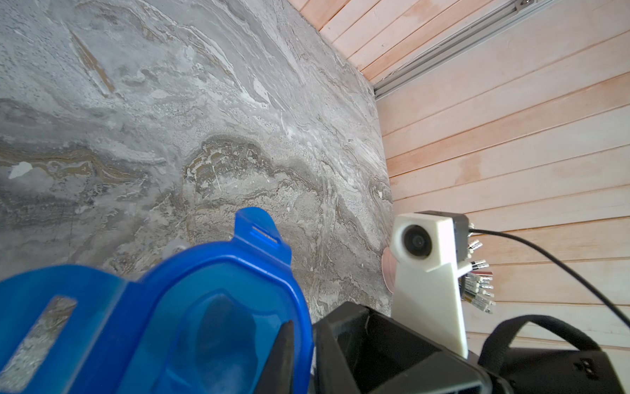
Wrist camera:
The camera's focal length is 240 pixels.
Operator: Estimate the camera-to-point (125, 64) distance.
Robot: 20.1 cm.
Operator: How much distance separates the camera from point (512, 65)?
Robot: 53.8 cm.
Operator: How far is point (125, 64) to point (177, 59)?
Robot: 5.2 cm.
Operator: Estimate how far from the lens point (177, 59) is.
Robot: 23.9 cm.
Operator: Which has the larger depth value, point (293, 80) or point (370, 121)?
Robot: Point (370, 121).
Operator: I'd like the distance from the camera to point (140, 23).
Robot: 21.8 cm.
